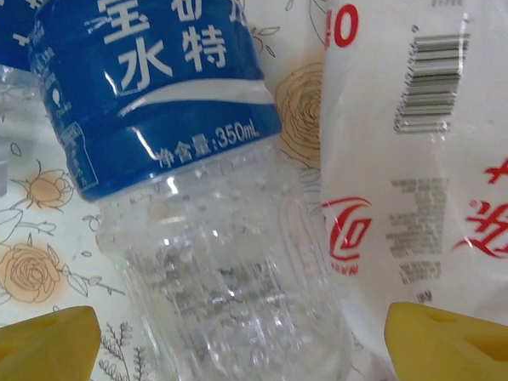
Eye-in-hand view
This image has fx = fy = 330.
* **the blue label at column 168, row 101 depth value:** 7.3cm
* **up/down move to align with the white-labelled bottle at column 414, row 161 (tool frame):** Up 3.5cm
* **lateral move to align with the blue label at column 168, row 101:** Left 1.6cm
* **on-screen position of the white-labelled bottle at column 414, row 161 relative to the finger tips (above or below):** Above
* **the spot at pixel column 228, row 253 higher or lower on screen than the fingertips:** Higher
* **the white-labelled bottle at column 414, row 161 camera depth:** 11.1cm
